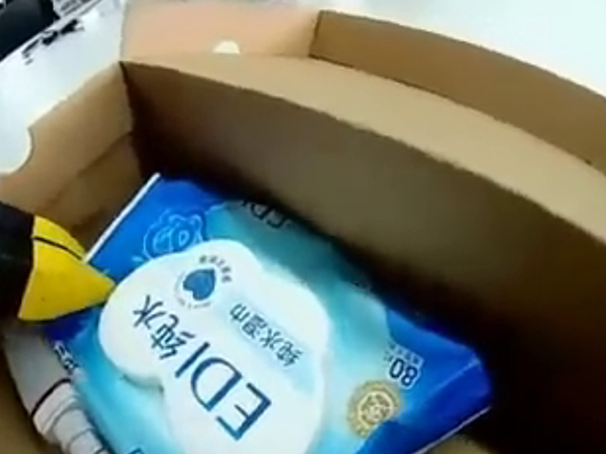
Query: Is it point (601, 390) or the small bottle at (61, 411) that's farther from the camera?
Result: the small bottle at (61, 411)
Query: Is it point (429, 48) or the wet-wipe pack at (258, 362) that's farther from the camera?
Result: point (429, 48)
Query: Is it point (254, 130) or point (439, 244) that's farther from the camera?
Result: point (254, 130)
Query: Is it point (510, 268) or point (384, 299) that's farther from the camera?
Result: point (384, 299)
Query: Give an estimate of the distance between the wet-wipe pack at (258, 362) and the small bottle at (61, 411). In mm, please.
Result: 87 mm
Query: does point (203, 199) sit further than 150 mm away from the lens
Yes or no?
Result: yes
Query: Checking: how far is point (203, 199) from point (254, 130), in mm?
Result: 56 mm
